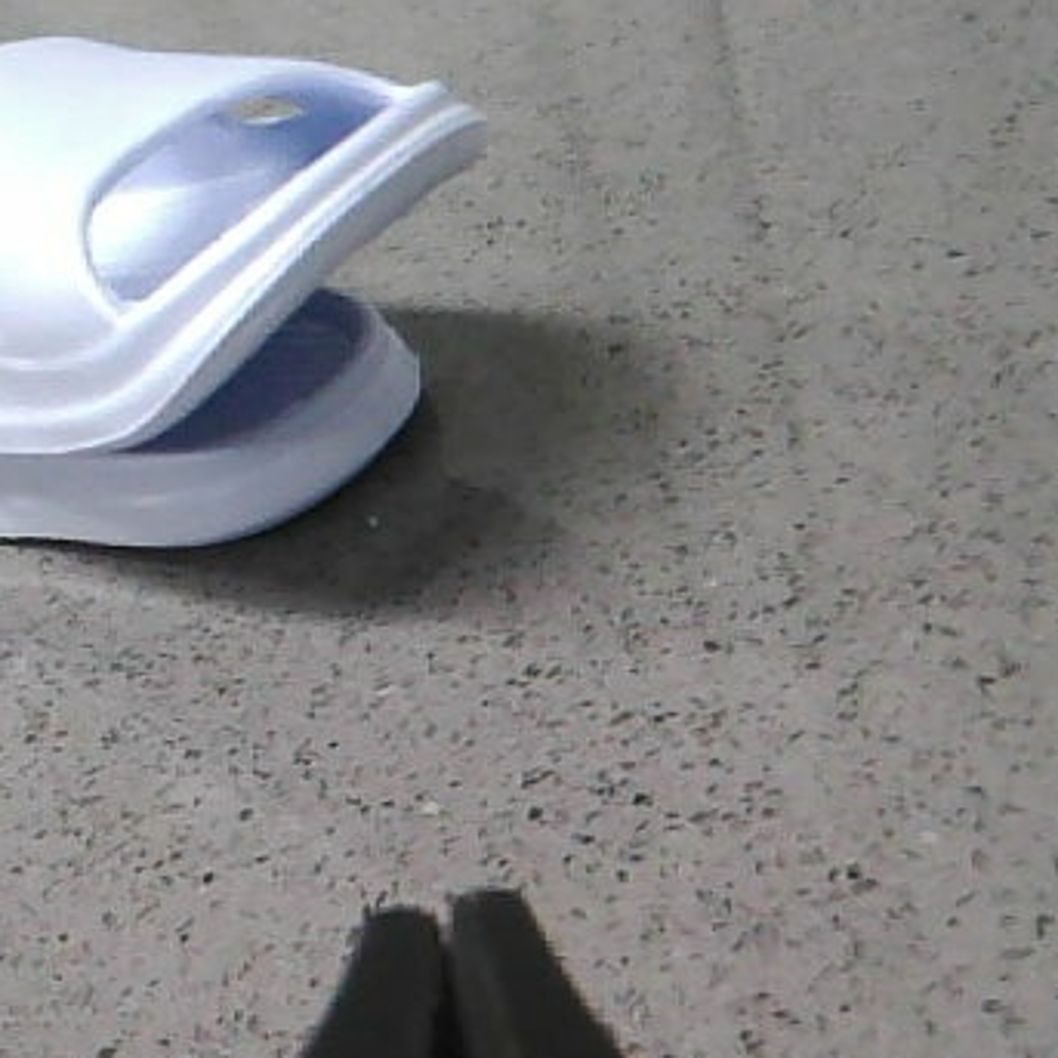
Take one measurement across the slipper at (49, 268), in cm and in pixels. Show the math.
Real span ≈ 10.8 cm
Edge pixels: (24, 536), (72, 41)
Span in the image = √((72 − 24)² + (536 − 41)²) = 497 px
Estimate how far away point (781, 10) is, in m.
0.440
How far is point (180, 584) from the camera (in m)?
0.323
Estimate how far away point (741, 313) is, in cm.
33.1
